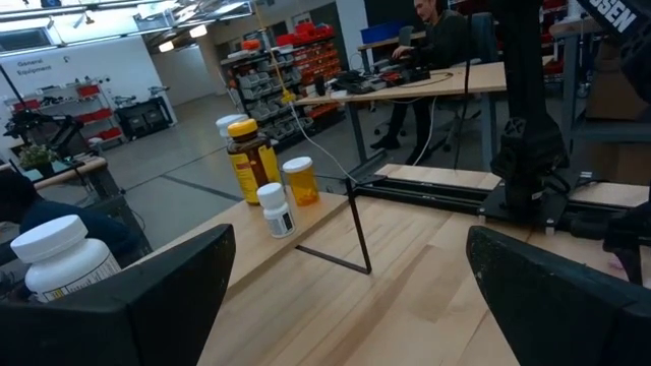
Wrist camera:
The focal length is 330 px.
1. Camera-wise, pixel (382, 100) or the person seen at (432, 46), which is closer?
Pretty sure it's pixel (382, 100).
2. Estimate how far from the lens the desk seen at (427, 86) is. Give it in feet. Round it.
It's about 7 feet away.
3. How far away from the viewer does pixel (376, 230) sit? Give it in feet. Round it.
Looks like 2 feet.
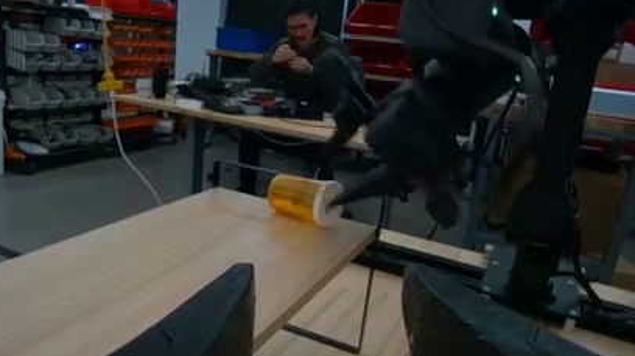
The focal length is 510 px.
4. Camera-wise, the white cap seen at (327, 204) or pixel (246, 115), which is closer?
Pretty sure it's the white cap seen at (327, 204).
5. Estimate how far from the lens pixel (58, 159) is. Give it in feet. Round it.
It's about 13 feet away.
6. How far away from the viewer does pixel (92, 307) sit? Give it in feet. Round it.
Looks like 1 foot.
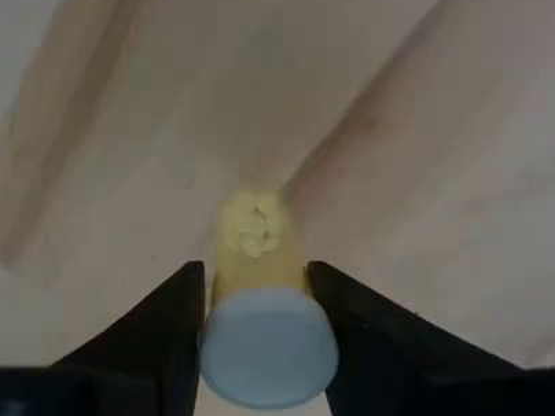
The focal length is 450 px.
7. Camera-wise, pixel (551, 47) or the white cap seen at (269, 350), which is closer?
Pretty sure it's the white cap seen at (269, 350).
